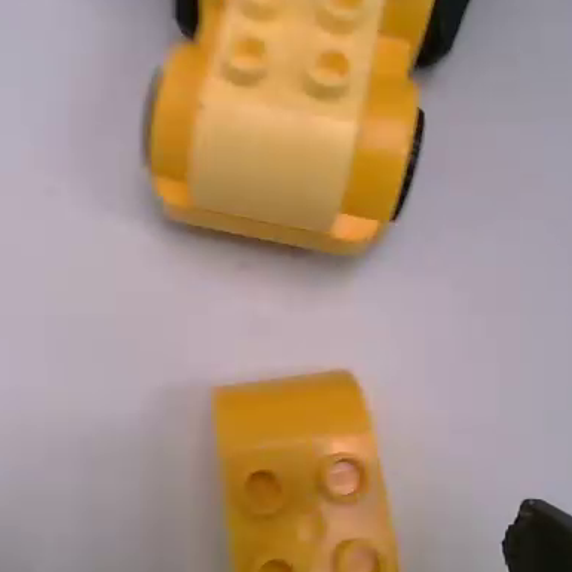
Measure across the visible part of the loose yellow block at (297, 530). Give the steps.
Actual span ≈ 3.1 cm
Edge pixels: (229, 539), (391, 518)
Span in the image = √((391 − 229)² + (539 − 518)²) = 163 px
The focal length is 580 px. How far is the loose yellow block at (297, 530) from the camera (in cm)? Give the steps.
Depth = focal length × actual span / span in the image = 580 × 3.1 / 163 = 11.0 cm
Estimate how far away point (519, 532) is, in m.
0.092
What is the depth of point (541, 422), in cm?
13.4
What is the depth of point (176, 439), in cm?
13.5
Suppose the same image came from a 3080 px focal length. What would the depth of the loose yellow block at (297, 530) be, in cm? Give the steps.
Depth = focal length × actual span / span in the image = 3080 × 3.1 / 163 = 58.6 cm
